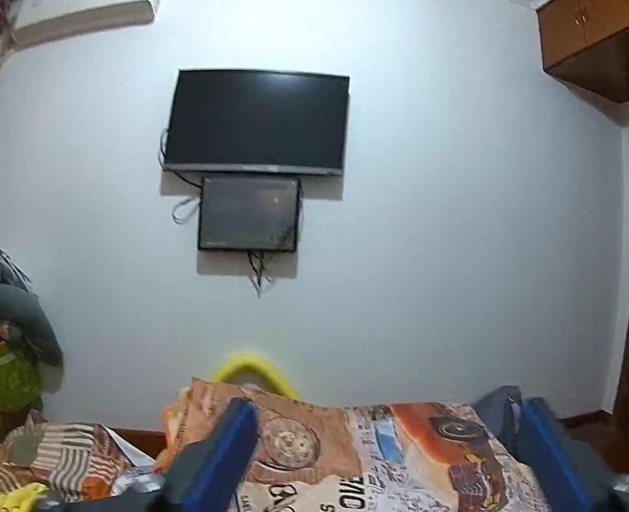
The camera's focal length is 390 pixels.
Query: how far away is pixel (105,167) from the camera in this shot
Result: 150 cm
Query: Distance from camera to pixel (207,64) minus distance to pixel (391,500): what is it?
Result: 103 cm
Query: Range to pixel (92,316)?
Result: 150 cm
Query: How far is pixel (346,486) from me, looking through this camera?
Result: 55 cm
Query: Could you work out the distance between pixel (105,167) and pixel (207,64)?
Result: 61 cm
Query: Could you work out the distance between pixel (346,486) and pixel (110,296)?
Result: 135 cm
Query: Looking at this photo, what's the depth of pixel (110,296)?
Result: 151 cm
